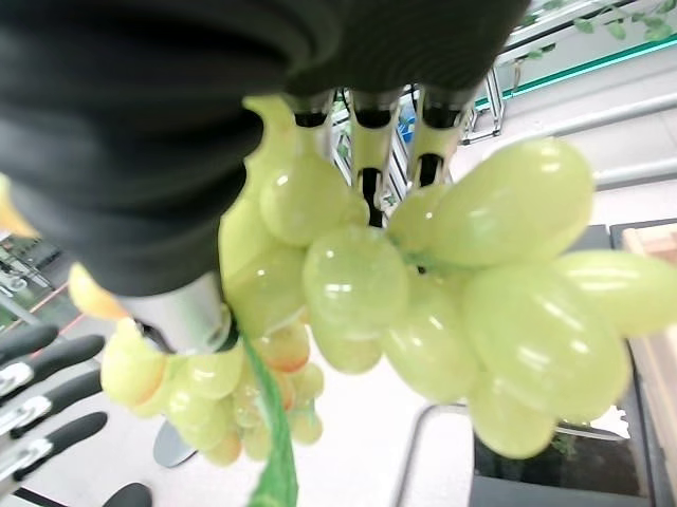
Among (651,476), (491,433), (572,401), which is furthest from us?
(651,476)

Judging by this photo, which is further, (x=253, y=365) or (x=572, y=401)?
(x=253, y=365)

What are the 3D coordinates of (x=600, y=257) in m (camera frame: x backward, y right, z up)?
(-0.088, 0.072, 0.003)

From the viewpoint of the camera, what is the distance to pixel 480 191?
0.089 m

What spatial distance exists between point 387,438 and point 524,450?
36.11 inches

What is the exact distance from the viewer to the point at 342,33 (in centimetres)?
6.1

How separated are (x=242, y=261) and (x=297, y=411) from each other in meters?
0.066

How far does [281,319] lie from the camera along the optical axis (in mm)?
108

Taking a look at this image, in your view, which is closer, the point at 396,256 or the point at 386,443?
the point at 396,256

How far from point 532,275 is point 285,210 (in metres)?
0.072

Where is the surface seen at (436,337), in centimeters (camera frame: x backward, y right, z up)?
(-9.5, 3.2, -1.9)

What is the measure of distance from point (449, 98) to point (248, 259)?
0.079 m

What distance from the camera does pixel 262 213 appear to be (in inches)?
4.49

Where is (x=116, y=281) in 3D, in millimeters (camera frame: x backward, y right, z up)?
(-63, -39, -2)

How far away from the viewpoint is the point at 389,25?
2.44 inches

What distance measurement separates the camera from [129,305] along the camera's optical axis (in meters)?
0.071

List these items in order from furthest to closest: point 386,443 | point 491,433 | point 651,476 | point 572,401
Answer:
point 386,443
point 651,476
point 491,433
point 572,401

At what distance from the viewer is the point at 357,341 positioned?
4.08 inches

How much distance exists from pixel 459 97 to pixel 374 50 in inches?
1.66

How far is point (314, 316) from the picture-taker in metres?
0.103

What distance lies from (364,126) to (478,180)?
0.163 ft

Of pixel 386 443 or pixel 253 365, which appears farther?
pixel 386 443

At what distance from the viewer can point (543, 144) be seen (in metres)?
0.085
